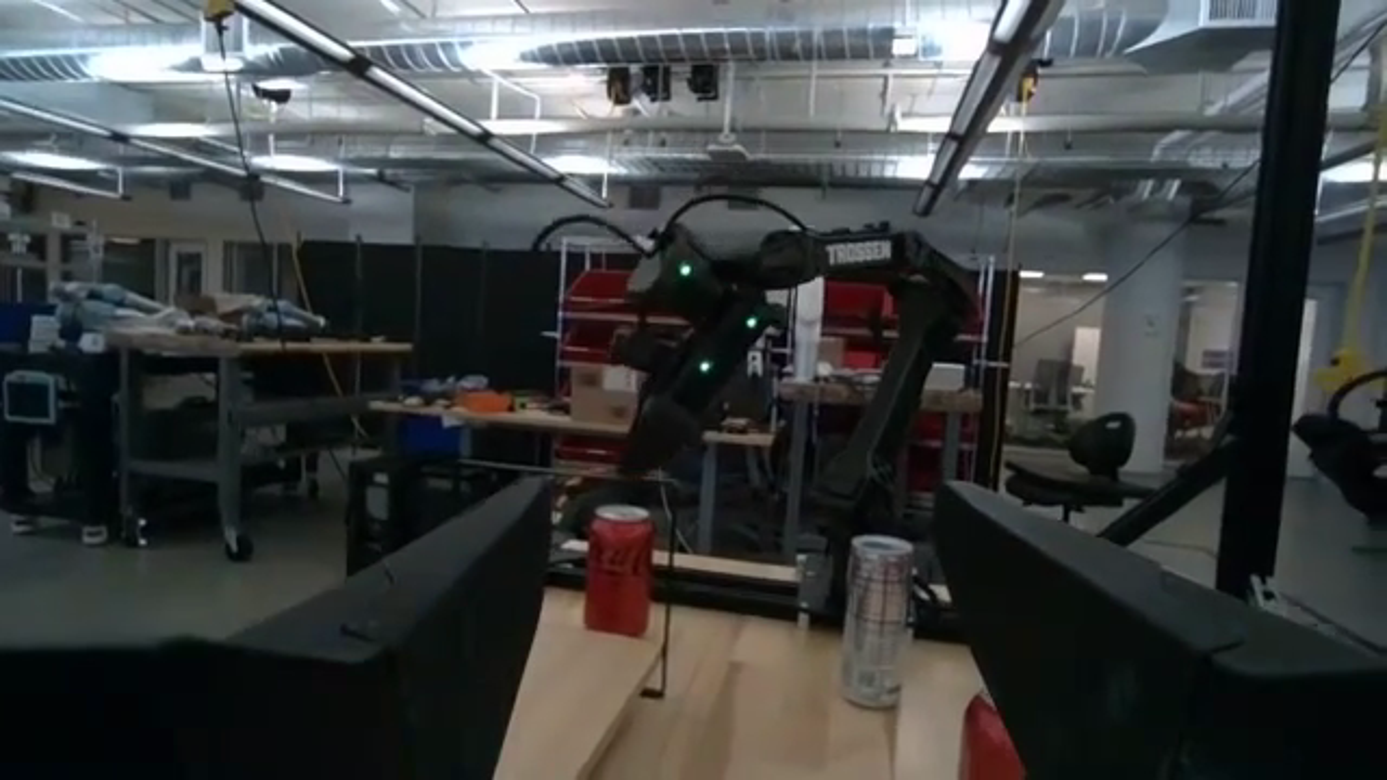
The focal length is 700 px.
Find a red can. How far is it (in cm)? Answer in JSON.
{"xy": [623, 529], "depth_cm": 66.9}
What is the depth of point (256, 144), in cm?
497.6
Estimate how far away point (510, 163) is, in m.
5.166
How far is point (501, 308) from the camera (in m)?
4.490
